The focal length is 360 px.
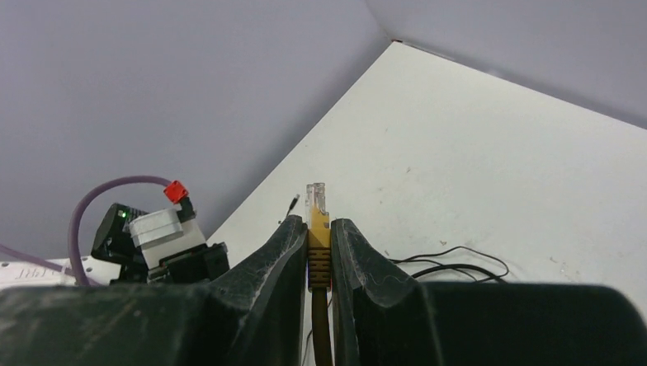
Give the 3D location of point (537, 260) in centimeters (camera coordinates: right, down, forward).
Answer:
(27.1, 9.8, 44.9)

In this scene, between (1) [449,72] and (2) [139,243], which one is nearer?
(2) [139,243]

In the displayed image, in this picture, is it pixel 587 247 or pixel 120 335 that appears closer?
pixel 120 335

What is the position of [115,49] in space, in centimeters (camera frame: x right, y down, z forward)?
(-37.4, -24.0, 64.0)

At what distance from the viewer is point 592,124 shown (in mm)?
493

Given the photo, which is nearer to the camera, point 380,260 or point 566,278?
point 380,260

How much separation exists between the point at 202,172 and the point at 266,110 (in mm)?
208

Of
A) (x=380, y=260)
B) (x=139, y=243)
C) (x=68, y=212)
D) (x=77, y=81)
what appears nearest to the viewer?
(x=380, y=260)

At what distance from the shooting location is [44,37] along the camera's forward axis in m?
0.59

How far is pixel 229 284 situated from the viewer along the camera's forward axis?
7.6 centimetres

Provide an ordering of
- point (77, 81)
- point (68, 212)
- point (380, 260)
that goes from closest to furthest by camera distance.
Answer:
point (380, 260) < point (77, 81) < point (68, 212)

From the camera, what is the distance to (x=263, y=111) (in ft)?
2.71

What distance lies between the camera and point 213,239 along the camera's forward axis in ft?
2.88

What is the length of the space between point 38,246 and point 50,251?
0.03m

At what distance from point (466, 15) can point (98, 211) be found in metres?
0.81

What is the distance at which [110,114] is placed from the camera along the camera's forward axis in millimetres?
687

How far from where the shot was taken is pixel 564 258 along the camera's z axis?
0.43 meters

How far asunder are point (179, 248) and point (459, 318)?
0.37 m

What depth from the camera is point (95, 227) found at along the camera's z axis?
0.78m

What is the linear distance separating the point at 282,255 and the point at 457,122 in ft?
1.97

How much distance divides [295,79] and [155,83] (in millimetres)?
296

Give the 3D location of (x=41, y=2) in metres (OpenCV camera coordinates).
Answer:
(-0.450, -0.288, 0.564)

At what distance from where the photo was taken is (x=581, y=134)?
0.49 meters
